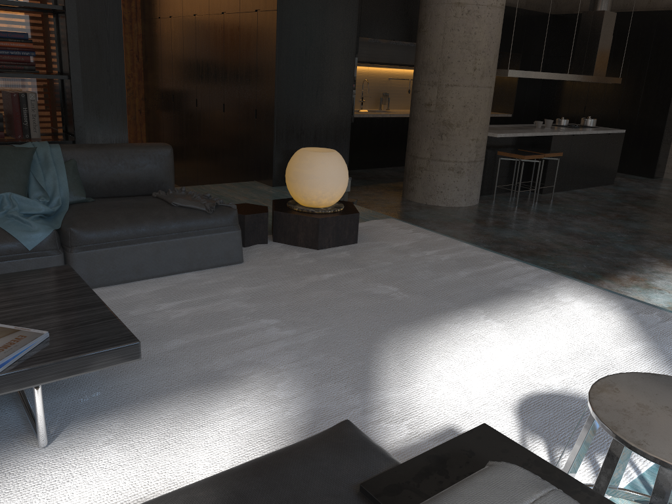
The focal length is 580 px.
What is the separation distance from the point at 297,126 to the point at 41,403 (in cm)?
464

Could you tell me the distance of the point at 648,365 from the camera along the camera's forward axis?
268cm

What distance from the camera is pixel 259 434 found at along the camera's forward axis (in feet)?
6.59

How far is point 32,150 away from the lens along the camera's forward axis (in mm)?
3270

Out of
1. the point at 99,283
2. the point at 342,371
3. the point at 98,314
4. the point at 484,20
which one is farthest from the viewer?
the point at 484,20

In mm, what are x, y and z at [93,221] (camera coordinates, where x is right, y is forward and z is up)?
(-1305, 3131, 164)

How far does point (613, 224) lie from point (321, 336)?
5829 mm

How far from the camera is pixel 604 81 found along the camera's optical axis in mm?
9562

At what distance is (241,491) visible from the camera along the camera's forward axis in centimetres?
120

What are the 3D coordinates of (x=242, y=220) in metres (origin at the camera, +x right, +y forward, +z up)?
(-0.64, 3.97, 0.21)

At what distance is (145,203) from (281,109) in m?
2.78

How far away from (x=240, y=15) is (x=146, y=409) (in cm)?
505

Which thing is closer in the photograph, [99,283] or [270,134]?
[99,283]

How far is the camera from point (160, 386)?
2.26 meters

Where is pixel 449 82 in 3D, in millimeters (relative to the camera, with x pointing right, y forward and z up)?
(1431, 7312, 2132)

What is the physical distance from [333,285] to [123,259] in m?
1.19

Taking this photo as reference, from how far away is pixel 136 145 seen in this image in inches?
146

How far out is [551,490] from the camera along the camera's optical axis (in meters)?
0.81

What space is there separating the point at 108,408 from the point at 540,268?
2.92 m

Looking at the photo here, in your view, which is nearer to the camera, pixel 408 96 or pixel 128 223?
pixel 128 223

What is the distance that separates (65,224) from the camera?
10.2ft

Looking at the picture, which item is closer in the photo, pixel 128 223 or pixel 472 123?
pixel 128 223

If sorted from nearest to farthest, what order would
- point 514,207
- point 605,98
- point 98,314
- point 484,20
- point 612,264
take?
1. point 98,314
2. point 612,264
3. point 484,20
4. point 514,207
5. point 605,98
